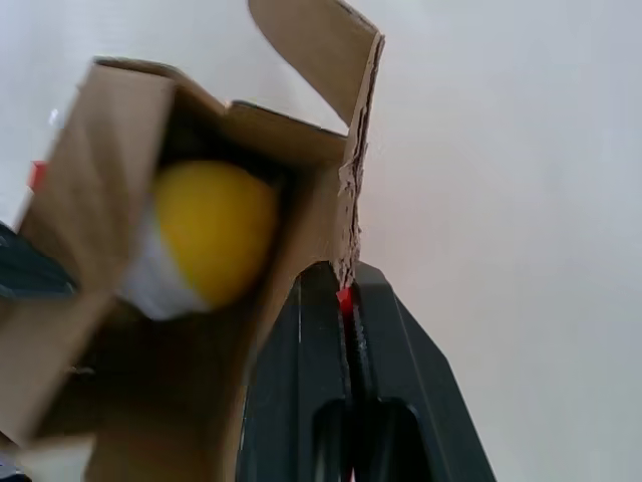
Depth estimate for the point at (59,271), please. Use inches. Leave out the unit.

5.1

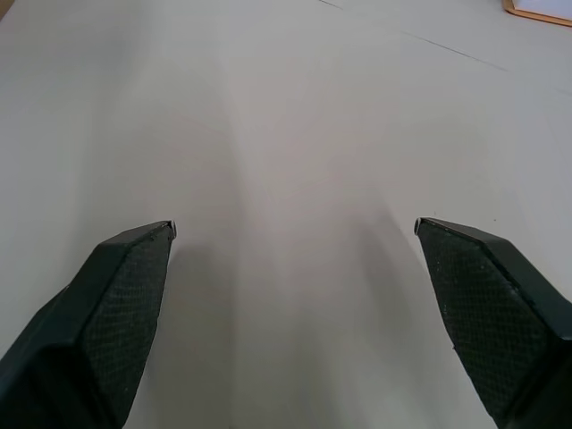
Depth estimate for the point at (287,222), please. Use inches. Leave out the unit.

4.6

